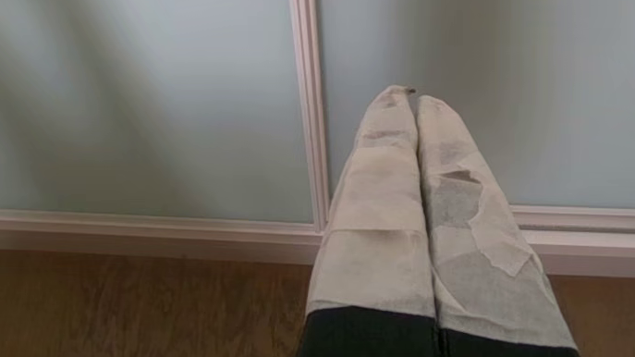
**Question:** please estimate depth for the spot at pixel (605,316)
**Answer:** 78.7 cm

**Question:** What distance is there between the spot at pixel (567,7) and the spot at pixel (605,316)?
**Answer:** 49.2 cm

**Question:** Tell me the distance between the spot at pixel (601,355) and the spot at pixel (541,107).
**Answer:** 38.2 cm

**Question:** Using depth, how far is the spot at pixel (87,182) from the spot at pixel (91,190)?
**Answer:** 2.0 cm

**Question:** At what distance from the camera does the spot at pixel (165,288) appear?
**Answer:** 84.3 cm

